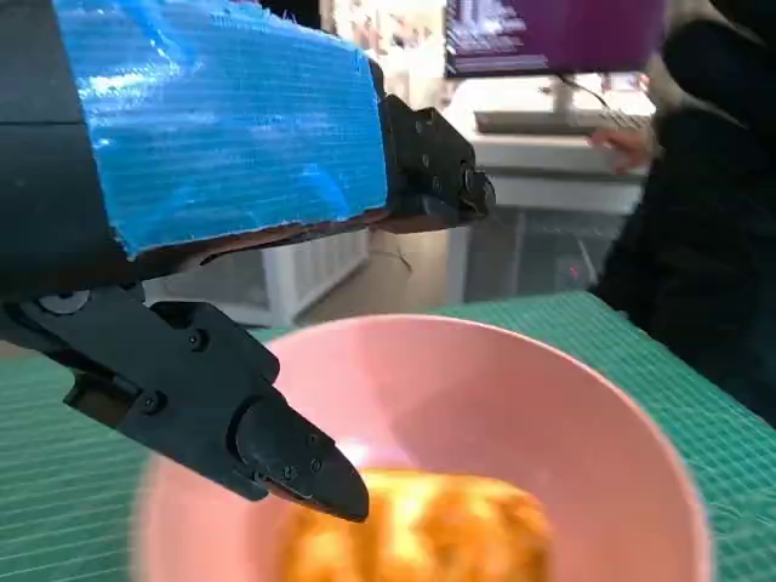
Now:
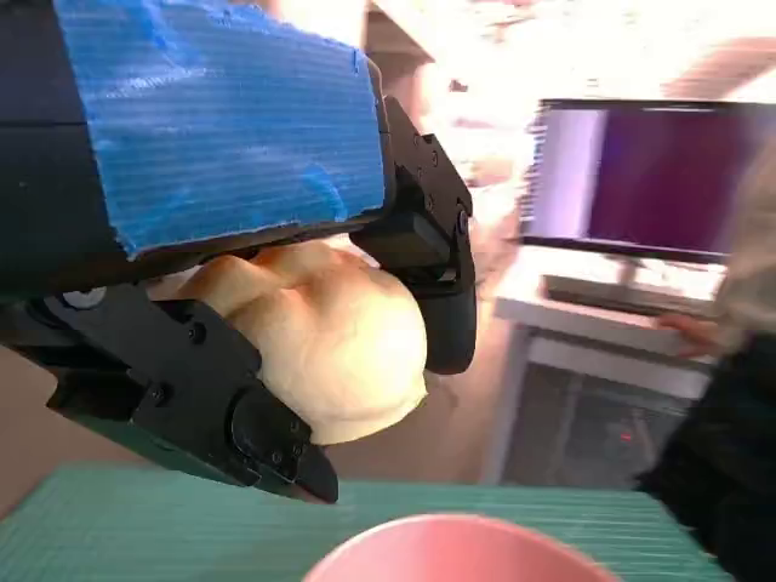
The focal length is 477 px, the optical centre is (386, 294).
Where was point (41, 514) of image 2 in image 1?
out of view
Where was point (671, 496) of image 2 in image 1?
[606, 287]
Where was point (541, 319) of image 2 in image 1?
[478, 155]
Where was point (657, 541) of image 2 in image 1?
[594, 324]
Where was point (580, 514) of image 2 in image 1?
[521, 314]
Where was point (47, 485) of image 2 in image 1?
out of view
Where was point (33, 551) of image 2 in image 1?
out of view
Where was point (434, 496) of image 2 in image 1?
hidden
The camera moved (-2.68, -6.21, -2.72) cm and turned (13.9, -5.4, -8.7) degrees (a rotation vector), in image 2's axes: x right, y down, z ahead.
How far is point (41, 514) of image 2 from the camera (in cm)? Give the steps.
Match in image 1: out of view, so can't triangulate
Depth by eye ≈ 37.8 cm
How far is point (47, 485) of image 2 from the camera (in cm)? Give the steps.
Match in image 1: out of view, so can't triangulate
Depth by eye ≈ 41.1 cm
